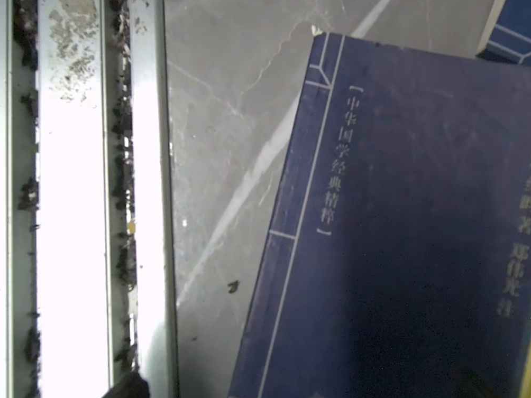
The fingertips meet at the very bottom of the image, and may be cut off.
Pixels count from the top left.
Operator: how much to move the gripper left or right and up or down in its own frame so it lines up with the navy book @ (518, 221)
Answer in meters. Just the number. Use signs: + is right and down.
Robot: +0.068, -0.030
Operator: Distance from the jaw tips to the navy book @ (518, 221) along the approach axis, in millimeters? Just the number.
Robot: 30
